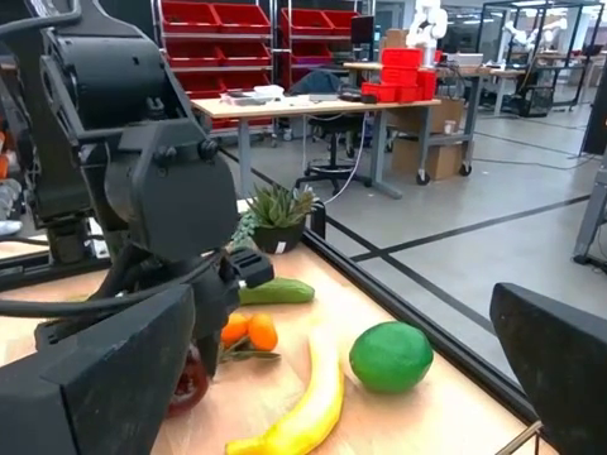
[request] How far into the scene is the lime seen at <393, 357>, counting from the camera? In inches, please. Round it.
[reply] approximately 15 in
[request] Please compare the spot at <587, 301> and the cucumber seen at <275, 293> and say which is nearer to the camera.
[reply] the cucumber seen at <275, 293>
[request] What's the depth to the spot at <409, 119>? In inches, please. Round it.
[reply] approximately 137 in
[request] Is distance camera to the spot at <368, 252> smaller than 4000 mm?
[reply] yes
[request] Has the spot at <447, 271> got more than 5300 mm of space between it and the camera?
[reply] no
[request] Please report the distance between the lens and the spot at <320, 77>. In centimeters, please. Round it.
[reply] approximately 331 cm
